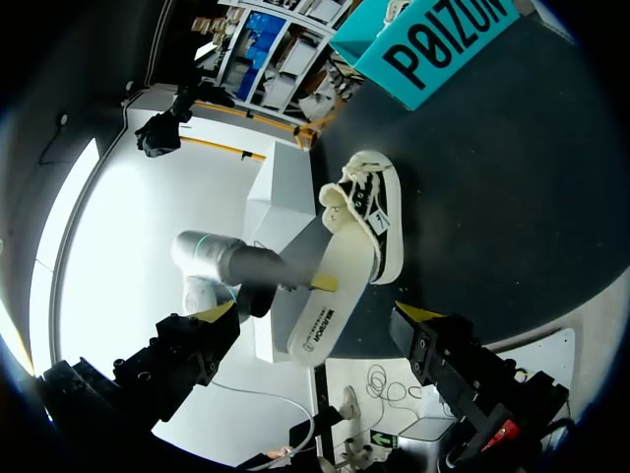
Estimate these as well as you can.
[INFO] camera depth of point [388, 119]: 392 mm
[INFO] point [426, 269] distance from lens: 275 mm
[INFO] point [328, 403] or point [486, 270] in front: point [486, 270]
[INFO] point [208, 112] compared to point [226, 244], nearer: point [226, 244]
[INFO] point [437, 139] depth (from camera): 280 mm
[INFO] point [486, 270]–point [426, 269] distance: 97 mm
